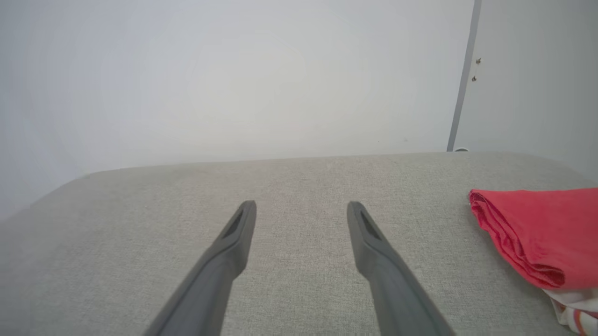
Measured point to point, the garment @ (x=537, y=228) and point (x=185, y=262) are 352 millimeters apart.
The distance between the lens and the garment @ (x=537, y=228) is 199 millimeters.
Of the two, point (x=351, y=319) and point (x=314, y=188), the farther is point (x=314, y=188).
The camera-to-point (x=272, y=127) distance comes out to 622 millimeters.
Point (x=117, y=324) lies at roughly 211 millimeters from the camera.
